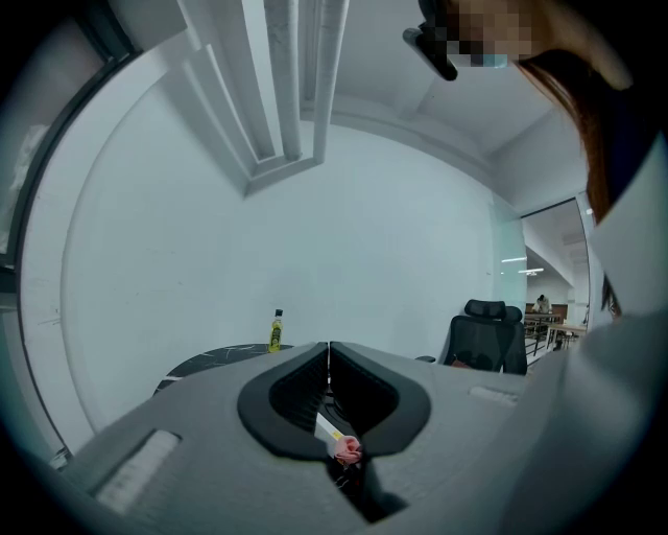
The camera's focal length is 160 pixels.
Q1. What distance is there between the spot at [416, 194] and the spot at [217, 212], in metres? No need to be exact. Digits only.
A1. 1.53

Q2. Please report the distance between the lens and the spot at [370, 242]. Answer in metres. No need to be exact. Digits only.
A2. 1.12

Q3. Quick one: depth of the spot at [416, 194], in metres? No need to be exact. Digits only.
A3. 1.22

Q4. What's the depth to the spot at [384, 128], in metres? No need to be exact. Digits only.
A4. 1.44

Q5. Compute the depth of the spot at [310, 194] in camera coordinates. Answer in metres. No need to be exact. Digits only.
A5. 1.11

Q6. Tell me how far into the scene the spot at [247, 241] sits, measured from the camera. Answer in metres. No need to be exact. Digits only.
A6. 1.03

Q7. Which object lies further away from the lens, the spot at [249, 206] or the spot at [217, 212]?
A7. spot at [249, 206]

Q8. Kindly provide the distance between the spot at [249, 206] and the spot at [384, 128]. Answer in metres. No need to be exact. Digits only.
A8. 1.73

